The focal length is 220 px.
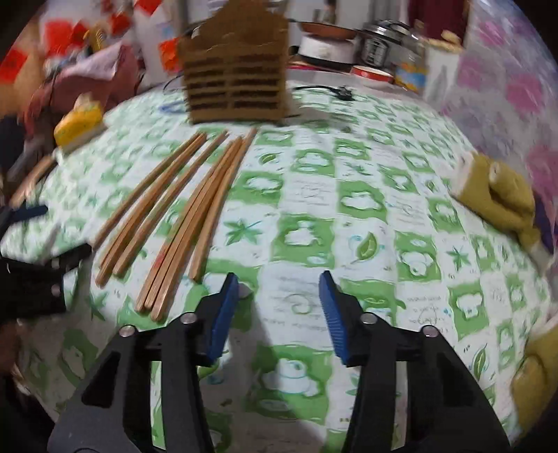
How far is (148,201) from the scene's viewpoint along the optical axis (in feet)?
0.559

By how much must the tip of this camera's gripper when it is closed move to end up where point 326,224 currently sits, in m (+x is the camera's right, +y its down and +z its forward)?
(0.034, -0.036, 0.028)

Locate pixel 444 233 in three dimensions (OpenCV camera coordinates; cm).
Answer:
(15.1, 0.9, 15.3)

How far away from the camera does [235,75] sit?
0.736 ft

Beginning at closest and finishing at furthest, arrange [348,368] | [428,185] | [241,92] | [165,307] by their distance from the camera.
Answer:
1. [348,368]
2. [165,307]
3. [428,185]
4. [241,92]

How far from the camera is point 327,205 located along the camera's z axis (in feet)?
0.558

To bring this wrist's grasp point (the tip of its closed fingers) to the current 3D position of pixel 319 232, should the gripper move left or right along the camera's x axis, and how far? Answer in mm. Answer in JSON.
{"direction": "right", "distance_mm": 28}

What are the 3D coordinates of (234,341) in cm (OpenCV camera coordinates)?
(-2.5, 6.5, 10.3)

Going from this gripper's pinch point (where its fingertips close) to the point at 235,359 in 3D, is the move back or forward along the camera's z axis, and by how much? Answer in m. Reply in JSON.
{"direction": "back", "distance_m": 0.033}

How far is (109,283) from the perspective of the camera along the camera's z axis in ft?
0.386

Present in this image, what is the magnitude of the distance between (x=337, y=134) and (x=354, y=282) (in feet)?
0.654

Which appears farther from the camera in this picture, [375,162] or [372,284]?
[375,162]

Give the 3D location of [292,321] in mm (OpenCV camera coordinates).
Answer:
(8, 55, 111)

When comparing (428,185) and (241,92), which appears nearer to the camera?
(428,185)

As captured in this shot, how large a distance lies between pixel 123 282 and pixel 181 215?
0.072 m

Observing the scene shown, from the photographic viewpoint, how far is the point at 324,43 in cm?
57.1

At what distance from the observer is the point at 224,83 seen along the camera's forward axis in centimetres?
23.5

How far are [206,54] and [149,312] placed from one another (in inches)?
11.29

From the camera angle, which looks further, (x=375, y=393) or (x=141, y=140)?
(x=141, y=140)

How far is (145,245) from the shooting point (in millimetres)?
142

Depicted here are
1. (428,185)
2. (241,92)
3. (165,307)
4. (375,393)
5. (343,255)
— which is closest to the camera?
(375,393)

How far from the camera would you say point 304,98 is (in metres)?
0.357

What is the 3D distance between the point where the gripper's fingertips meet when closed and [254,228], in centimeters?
4.6

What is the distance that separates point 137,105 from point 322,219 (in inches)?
22.07

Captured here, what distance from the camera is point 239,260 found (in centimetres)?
13.8

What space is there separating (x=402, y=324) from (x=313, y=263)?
7.3 centimetres

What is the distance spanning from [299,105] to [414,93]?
498mm
